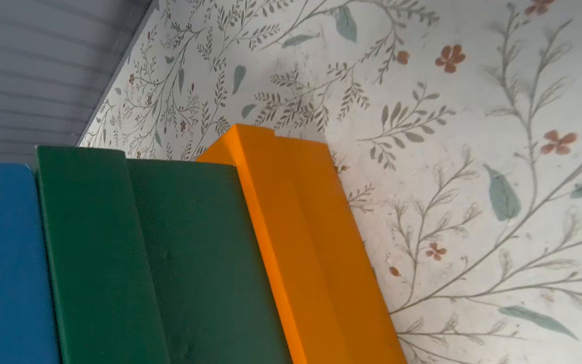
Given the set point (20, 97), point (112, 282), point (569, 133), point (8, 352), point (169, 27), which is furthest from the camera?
point (20, 97)

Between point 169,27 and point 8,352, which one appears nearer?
point 8,352

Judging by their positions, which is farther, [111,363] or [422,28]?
[422,28]

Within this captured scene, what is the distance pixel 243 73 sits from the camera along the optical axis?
14.91 inches

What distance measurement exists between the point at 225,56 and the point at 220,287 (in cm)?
30.7

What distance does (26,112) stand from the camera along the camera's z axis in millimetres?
610

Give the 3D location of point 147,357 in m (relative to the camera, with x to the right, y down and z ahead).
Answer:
(-0.058, 0.066, 0.116)

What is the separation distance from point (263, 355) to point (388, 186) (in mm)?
165

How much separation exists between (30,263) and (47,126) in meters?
0.754

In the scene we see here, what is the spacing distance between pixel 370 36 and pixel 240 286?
0.718 ft

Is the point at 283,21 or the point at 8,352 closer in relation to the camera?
the point at 8,352

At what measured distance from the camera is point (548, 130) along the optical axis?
23.0cm

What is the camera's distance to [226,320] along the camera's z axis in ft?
0.520

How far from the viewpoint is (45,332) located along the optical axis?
9.6cm

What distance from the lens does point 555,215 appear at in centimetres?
22.5

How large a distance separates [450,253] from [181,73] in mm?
381

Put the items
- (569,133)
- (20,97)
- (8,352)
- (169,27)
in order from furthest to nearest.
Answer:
(20,97) > (169,27) > (569,133) > (8,352)

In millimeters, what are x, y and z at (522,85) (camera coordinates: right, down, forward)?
(133, -51, 237)

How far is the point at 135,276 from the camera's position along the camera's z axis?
0.125 m

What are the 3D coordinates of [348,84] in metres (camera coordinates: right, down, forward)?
(0.044, -0.076, 0.304)

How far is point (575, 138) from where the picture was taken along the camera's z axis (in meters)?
0.223

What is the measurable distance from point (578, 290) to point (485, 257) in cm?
4.3

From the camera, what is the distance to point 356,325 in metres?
0.233
